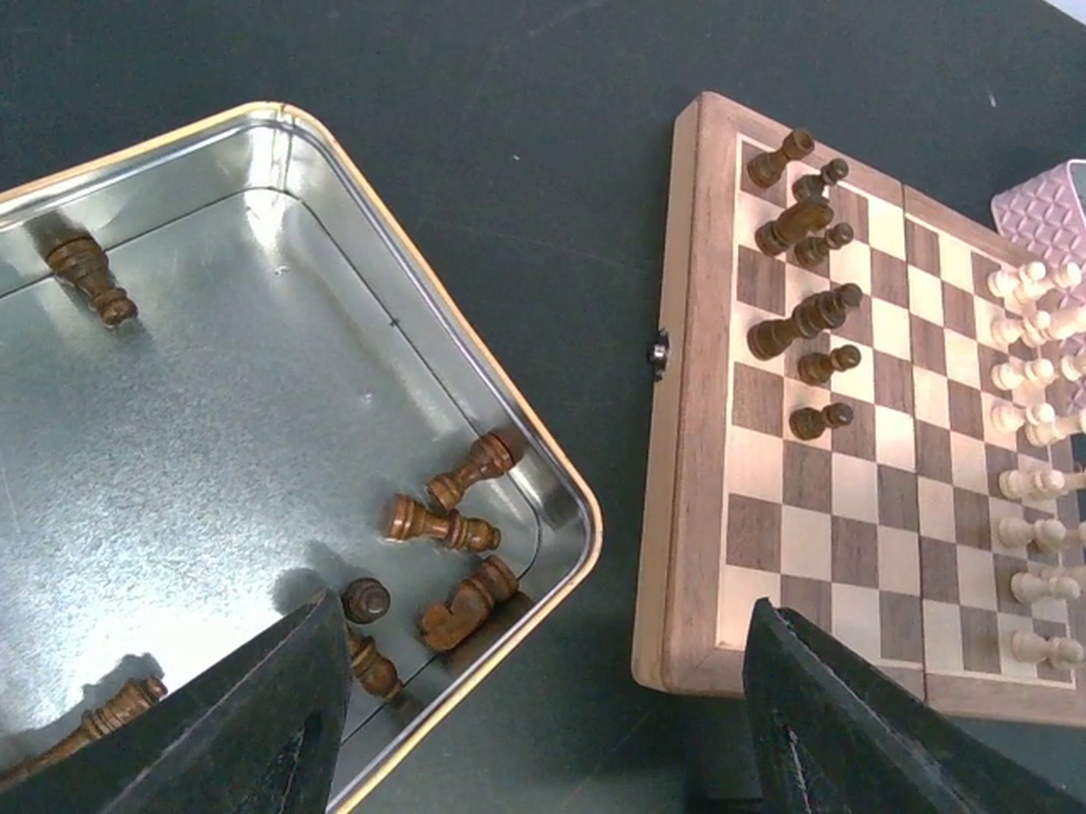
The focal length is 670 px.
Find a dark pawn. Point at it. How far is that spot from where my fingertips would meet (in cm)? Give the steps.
Where the fingertips would meet: at (550, 641), depth ≈ 9.6 cm
Dark pawn: at (808, 423), depth ≈ 30.4 cm
Forward = object depth − fingertip depth = 30.4 − 9.6 = 20.8 cm
Right of the fingertips ≈ 11.9 cm
Down from the fingertips ≈ -2.8 cm
Straight-line distance = √(forward² + right² + down²) = √(20.8² + 11.9² + (-2.8)²) = 24.1 cm
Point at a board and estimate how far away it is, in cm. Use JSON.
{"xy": [861, 526], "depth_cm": 31.5}
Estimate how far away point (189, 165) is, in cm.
20.8
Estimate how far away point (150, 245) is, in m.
0.23
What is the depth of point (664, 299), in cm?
32.1
